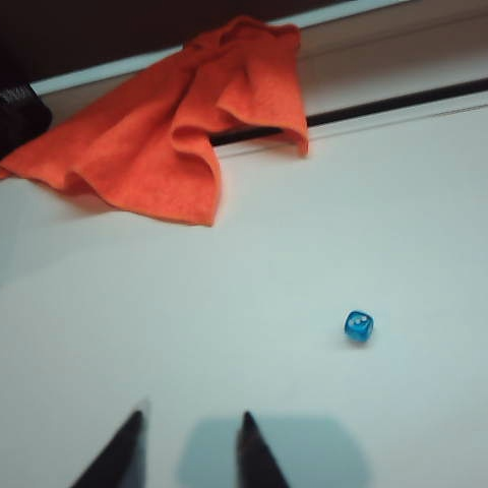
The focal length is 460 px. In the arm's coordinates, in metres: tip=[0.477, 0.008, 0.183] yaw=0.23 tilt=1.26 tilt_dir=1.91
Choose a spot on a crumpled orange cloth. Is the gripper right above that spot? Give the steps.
Crumpled orange cloth: at (178, 133)
Going straight down, the gripper lands: below the image
Offset right in the image ~ -0.071 m
Offset up in the image ~ 0.263 m
Image right, in the arm's axes = (cos(yaw), sin(yaw)) = (cos(0.23), sin(0.23)) = (0.974, 0.228)
Image up, in the arm's axes = (-sin(yaw), cos(yaw)) = (-0.228, 0.974)
Move = offset right * image right + offset up * image up = -0.071 * (0.974, 0.228) + 0.263 * (-0.228, 0.974) = (-0.129, 0.240) m
Goal = tip + move = (0.477, 0.008) + (-0.129, 0.240) = (0.348, 0.248) m
Length of the move = sqrt((-0.129)**2 + 0.240**2) = 0.272 m
Lined up (within 0.02 m)? 0.272 >= 0.02, so no
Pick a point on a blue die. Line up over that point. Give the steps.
Blue die: at (359, 325)
Going straight down, the gripper lands: below the image
Offset right in the image ~ 0.035 m
Offset up in the image ~ 0.091 m
Image right, in the arm's axes = (cos(yaw), sin(yaw)) = (cos(0.23), sin(0.23)) = (0.974, 0.228)
Image up, in the arm's axes = (-sin(yaw), cos(yaw)) = (-0.228, 0.974)
Move = offset right * image right + offset up * image up = 0.035 * (0.974, 0.228) + 0.091 * (-0.228, 0.974) = (0.013, 0.097) m
Goal = tip + move = (0.477, 0.008) + (0.013, 0.097) = (0.490, 0.105) m
Length of the move = sqrt(0.013**2 + 0.097**2) = 0.098 m
Already lined up (within 0.02 m)? 0.098 >= 0.02, so no
